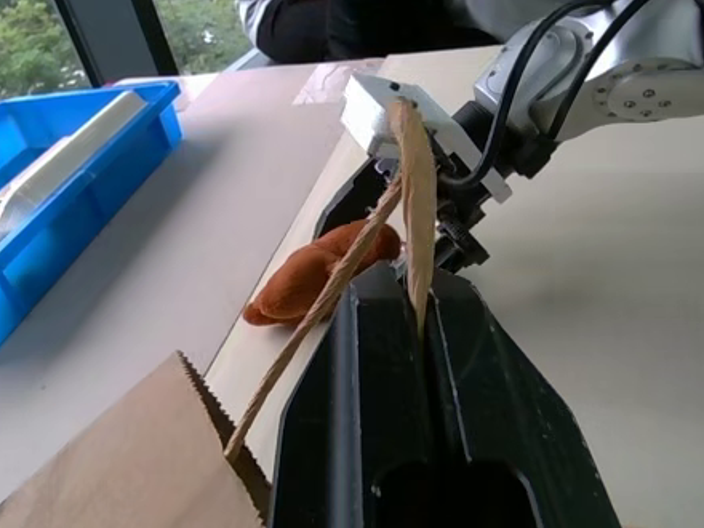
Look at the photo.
The estimated depth of point x=188, y=146 from the camera is 62.3 centimeters.
The estimated depth of point x=228, y=250 from the camera is 46.8 centimeters.
The estimated depth of point x=596, y=352 from the camera is 32.4 centimeters.
The estimated depth of point x=437, y=24 from the camera is 89.4 centimeters.
